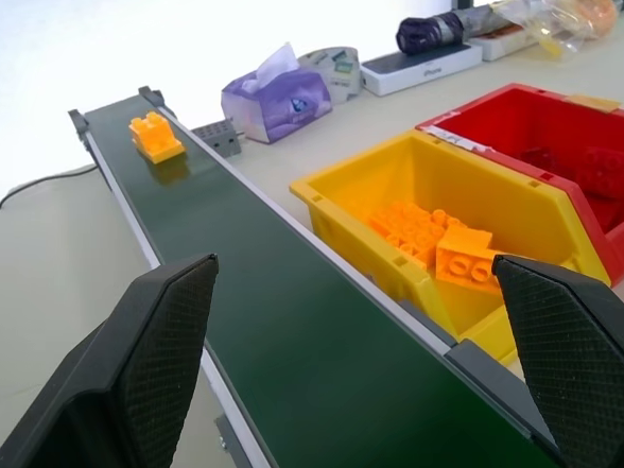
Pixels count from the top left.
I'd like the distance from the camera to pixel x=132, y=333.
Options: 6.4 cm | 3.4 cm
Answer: 6.4 cm
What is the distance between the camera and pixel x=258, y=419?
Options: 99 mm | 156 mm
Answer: 156 mm
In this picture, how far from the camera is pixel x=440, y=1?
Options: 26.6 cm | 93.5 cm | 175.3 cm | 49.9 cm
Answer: 93.5 cm
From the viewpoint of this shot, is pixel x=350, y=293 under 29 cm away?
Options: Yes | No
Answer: Yes
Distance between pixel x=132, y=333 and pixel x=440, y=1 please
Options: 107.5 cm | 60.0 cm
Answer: 107.5 cm
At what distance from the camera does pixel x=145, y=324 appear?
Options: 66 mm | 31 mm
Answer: 66 mm
